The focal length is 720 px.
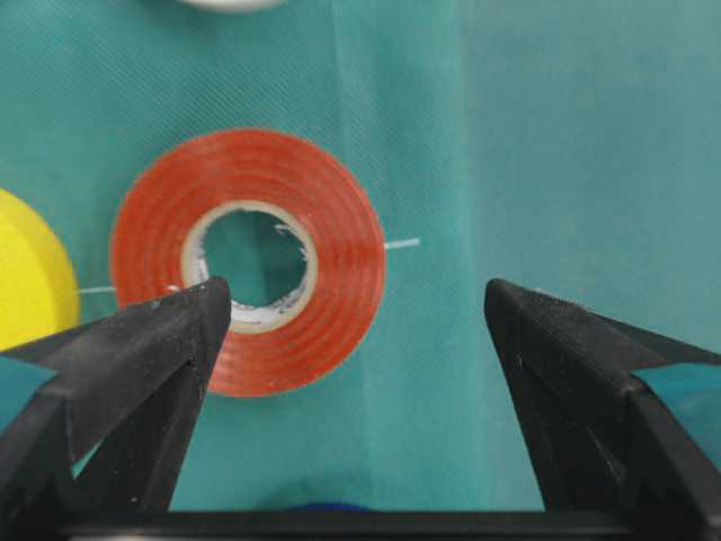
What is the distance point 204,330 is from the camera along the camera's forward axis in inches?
5.47

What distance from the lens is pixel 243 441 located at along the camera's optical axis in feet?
0.747

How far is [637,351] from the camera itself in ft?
0.323

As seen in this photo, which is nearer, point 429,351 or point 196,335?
point 196,335

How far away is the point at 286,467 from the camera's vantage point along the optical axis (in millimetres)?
230

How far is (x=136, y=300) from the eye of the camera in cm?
19.9

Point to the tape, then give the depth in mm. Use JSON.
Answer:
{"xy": [250, 263], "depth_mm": 218}

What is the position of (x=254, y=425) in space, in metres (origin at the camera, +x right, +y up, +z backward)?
(-0.030, -0.051, -0.227)

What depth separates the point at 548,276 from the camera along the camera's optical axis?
229 millimetres

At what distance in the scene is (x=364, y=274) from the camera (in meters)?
0.200

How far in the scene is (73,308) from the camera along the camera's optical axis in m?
0.212

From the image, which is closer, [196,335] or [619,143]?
[196,335]

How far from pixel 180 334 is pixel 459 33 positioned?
0.135m

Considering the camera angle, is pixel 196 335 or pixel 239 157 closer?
pixel 196 335

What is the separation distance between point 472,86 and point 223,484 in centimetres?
14.7

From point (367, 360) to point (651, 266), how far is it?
0.097m

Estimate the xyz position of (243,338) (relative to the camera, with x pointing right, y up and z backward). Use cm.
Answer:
(-3.0, -2.1, -20.2)

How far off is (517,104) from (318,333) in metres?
0.092
